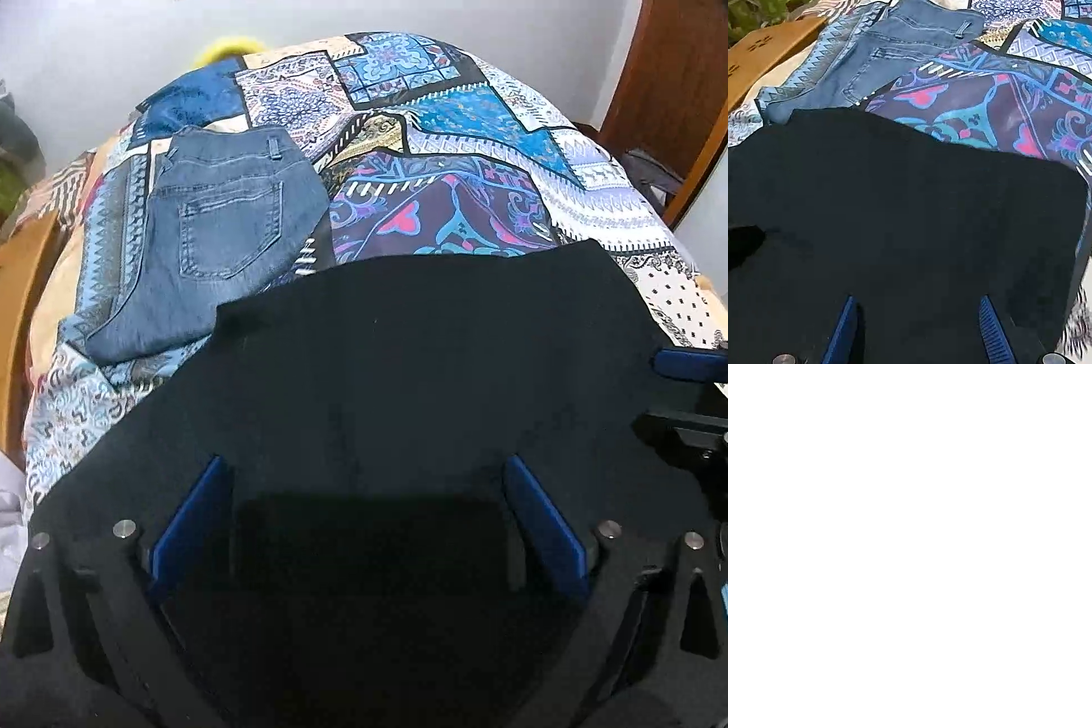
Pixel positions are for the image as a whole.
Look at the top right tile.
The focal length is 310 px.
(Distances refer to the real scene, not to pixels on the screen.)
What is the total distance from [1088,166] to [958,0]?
45.6 cm

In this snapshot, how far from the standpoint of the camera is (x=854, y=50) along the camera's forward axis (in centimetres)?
45.9

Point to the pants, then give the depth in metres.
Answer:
[904, 221], 0.143 metres

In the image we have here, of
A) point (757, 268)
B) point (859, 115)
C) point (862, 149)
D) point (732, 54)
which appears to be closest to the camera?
point (757, 268)

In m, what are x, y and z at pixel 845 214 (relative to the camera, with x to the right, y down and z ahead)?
(-0.032, 0.016, 0.152)

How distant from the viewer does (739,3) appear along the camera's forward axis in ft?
4.056

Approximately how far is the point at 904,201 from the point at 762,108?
1.136 ft

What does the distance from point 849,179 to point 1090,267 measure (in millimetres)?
136

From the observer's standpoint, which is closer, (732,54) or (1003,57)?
(1003,57)

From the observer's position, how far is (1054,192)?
0.463 feet

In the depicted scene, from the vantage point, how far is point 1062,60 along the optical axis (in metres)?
0.243

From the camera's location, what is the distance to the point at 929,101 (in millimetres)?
234

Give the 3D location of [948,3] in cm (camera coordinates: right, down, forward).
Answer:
(6.9, -34.1, 51.5)

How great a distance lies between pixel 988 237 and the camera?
0.130 meters

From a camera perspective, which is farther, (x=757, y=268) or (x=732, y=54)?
(x=732, y=54)

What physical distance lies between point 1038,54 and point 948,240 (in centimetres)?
21.5

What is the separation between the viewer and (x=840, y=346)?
8.2cm

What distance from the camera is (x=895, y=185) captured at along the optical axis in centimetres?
15.8
